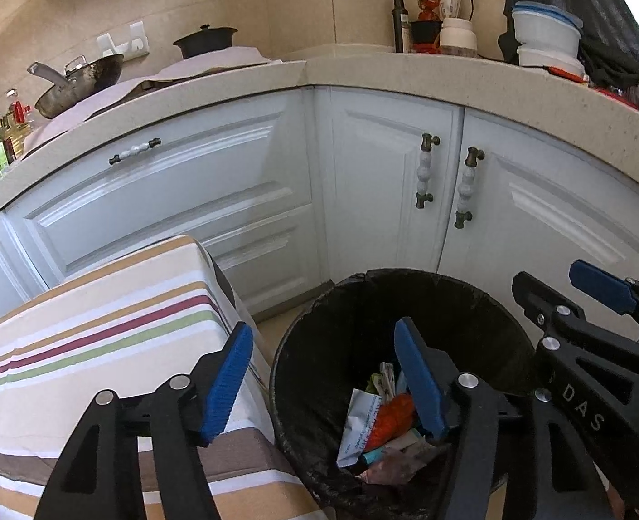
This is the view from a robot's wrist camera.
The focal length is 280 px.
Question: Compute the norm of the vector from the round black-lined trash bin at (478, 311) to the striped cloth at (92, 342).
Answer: 16.3 in

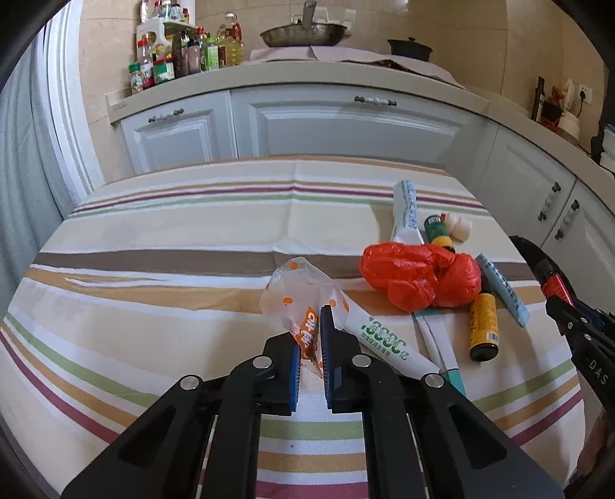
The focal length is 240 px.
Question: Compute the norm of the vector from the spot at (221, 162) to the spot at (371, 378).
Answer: 15.9 in

